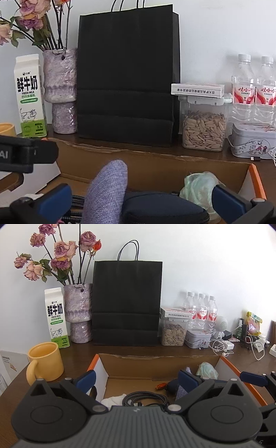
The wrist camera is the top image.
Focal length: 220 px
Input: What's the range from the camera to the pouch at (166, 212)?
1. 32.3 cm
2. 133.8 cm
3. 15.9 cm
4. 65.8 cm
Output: 3.
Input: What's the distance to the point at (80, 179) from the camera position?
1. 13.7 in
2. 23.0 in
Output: 1.
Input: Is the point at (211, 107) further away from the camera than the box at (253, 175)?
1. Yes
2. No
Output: 1.
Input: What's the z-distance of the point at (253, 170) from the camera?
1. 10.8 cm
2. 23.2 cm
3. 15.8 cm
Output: 2.
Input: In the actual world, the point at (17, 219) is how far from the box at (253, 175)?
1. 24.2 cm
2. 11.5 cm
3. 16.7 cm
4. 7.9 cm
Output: 1.
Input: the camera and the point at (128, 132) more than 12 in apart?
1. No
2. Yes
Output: 2.
